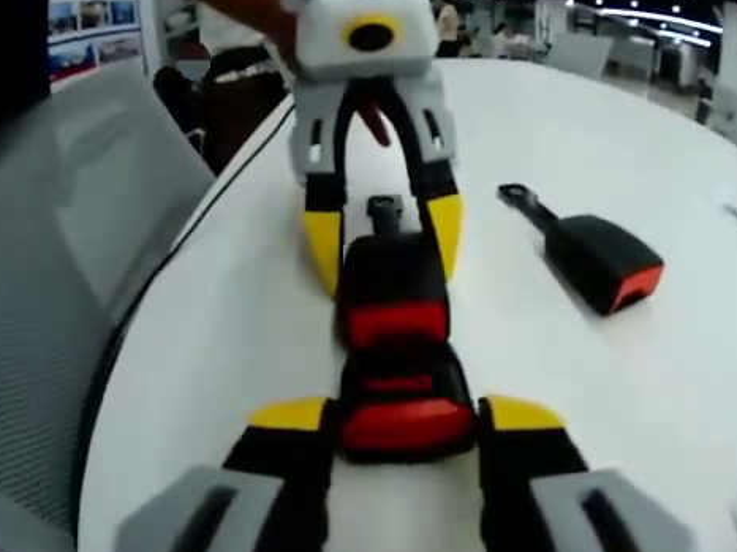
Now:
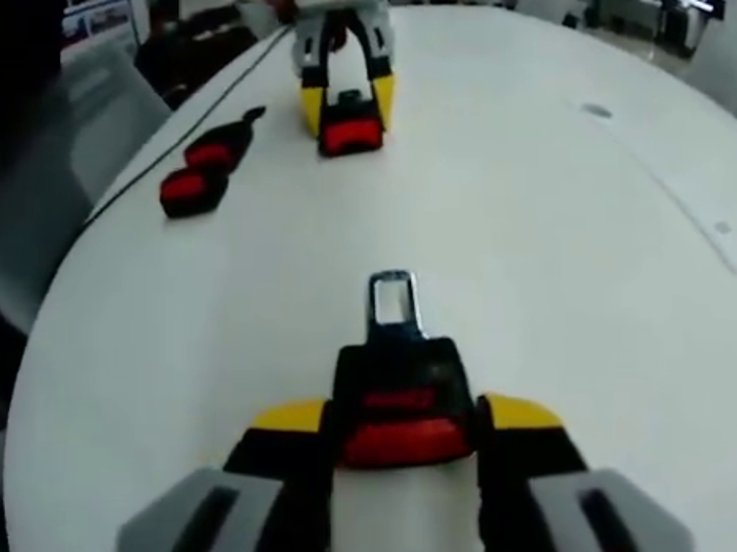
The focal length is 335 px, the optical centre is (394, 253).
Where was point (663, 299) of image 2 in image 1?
out of view
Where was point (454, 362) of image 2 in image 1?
on the gripper
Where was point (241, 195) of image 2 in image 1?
hidden
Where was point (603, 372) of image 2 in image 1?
out of view
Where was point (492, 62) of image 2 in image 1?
[611, 143]
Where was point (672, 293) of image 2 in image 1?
out of view
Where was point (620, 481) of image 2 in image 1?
on the gripper
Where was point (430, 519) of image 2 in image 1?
moved
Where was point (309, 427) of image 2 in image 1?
on the gripper
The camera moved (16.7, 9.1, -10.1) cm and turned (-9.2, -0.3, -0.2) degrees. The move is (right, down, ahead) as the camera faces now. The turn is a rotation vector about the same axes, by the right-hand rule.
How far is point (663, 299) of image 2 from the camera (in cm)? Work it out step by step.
Match in image 1: out of view, so can't triangulate
Estimated depth ≈ 15.0 cm
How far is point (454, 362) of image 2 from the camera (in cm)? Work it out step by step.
Match in image 1: it moves with the camera, so can't triangulate
Estimated depth ≈ 11.9 cm
